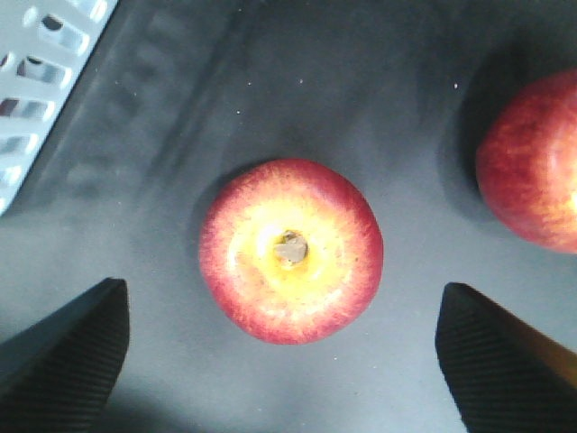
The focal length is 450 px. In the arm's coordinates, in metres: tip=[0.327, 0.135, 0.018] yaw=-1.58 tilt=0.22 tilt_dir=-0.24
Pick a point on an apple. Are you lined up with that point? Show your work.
Apple: pixel (291, 245)
Going straight down, the gripper lands at: (283, 260)
Error right in the picture ≈ 0.003 m
Error up in the picture ≈ 0.005 m
Picture right, in the arm's axes = (cos(yaw), sin(yaw)) = (cos(-1.58), sin(-1.58)) = (-0.009, -1.000)
Picture up, in the arm's axes = (-sin(yaw), cos(yaw)) = (1.000, -0.009)
Move = error right × picture right + error up × picture up = 0.003 × (-0.009, -1.000) + 0.005 × (1.000, -0.009) = (0.005, -0.003) m
Goal = tip + move = (0.327, 0.135) + (0.005, -0.003) = (0.332, 0.132) m
Length of the move = √(0.005² + (-0.003)²) = 0.006 m
Lined up (within 0.02 m)? 0.006 < 0.02, so yes
